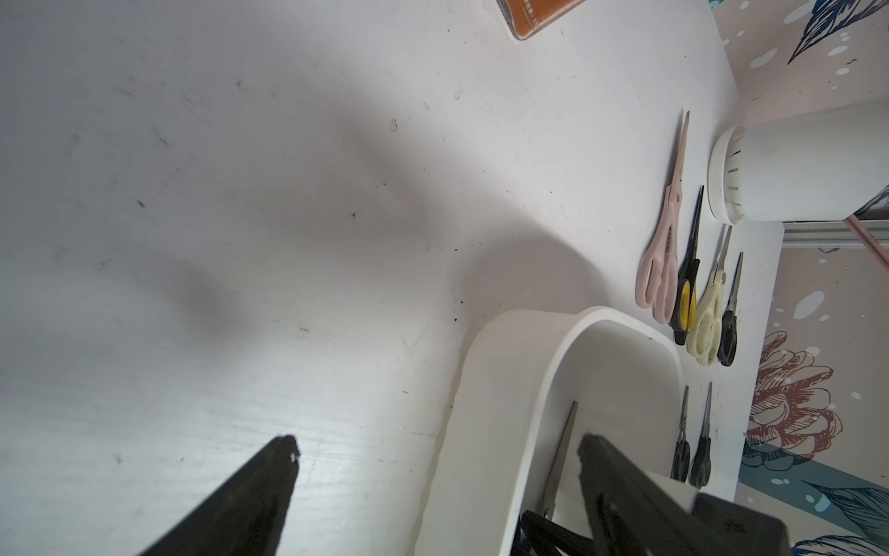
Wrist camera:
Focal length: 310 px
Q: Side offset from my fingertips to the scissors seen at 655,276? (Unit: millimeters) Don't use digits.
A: two hundred twenty millimetres to the right
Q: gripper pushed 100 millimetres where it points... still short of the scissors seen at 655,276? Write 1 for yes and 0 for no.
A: 1
